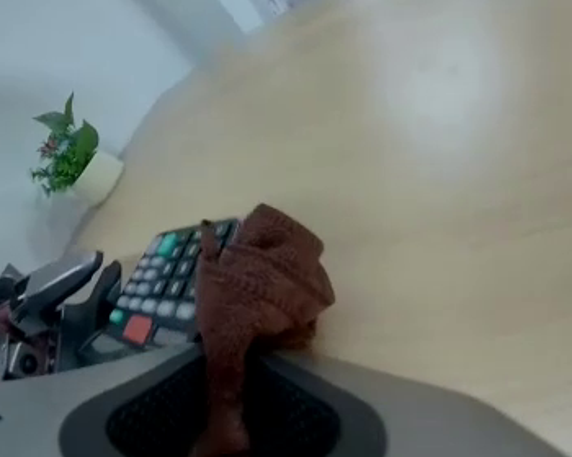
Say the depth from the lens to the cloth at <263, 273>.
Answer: around 3.9 in
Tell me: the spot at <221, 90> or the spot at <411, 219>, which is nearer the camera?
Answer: the spot at <411, 219>
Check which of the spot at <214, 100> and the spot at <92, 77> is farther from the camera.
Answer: the spot at <92, 77>
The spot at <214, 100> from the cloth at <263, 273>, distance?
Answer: around 16.4 in
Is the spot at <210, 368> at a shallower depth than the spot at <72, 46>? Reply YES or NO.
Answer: YES
